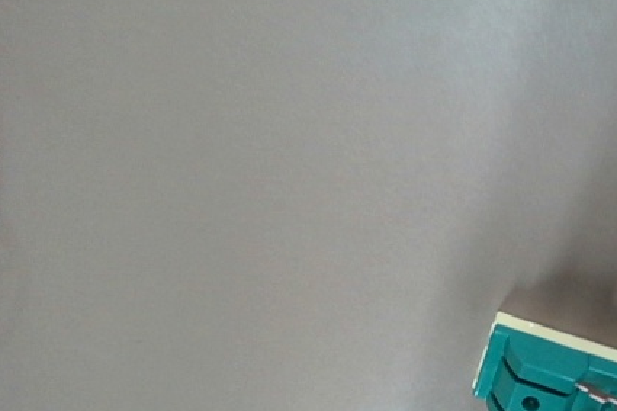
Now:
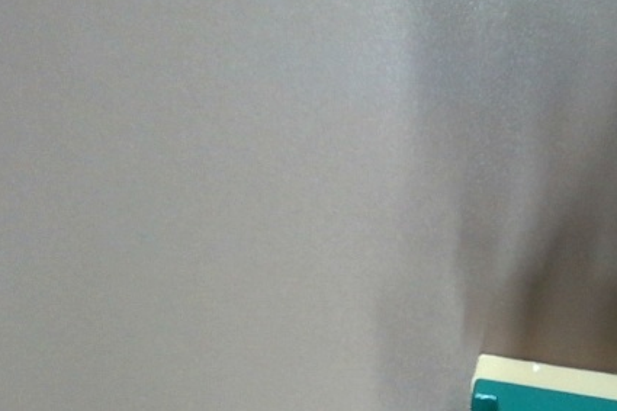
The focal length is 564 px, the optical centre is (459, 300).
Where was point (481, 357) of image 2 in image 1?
[498, 313]
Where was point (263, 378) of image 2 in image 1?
[350, 306]
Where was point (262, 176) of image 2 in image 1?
[387, 178]
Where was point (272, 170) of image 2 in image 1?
[394, 175]
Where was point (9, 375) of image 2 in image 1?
[163, 276]
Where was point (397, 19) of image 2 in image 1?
[493, 107]
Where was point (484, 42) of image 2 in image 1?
[539, 130]
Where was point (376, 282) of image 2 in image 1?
[443, 255]
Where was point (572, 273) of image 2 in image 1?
[564, 270]
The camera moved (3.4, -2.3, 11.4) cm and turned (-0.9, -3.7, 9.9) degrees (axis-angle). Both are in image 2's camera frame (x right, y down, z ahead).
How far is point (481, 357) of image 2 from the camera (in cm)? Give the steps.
Match in image 1: (498, 313)
Lens distortion: small
Without the rotation = (498, 313) rotated by (0.9, 3.7, -9.9) degrees = (536, 294)
Disparity in y = 294 - 357 = -63 px
Pixels from centre = 294 - 300 = -6 px
Depth = (focal length * move down - pixels from centre * move ahead) / disparity = (564 * (-2.3) - (-6) * 11.4) / (-63) = (-1297.2 - (-68.4)) / (-63) = -1228.8 / (-63) = 19.5 cm
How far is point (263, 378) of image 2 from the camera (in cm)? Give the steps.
Match in image 1: (350, 306)
Lens distortion: small
Without the rotation = (350, 306) rotated by (0.9, 3.7, -9.9) degrees = (389, 313)
Disparity in x = 389 - 263 = 126 px
Pixels from centre = 389 - 459 = -70 px
Depth = (focal length * move right - pixels from centre * move ahead) / disparity = (564 * 3.4 - (-70) * 11.4) / 126 = (1917.6 - (-798)) / 126 = 2715.6 / 126 = 21.6 cm
